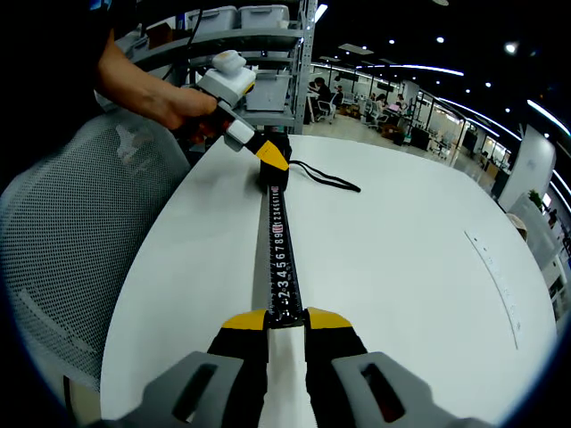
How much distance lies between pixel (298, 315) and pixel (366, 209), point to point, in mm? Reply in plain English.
The segment joining pixel (298, 315) and pixel (366, 209) has a length of 230 mm.
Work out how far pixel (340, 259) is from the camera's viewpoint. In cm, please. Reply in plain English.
Pixel (340, 259) lies at roughly 21.2 cm from the camera.
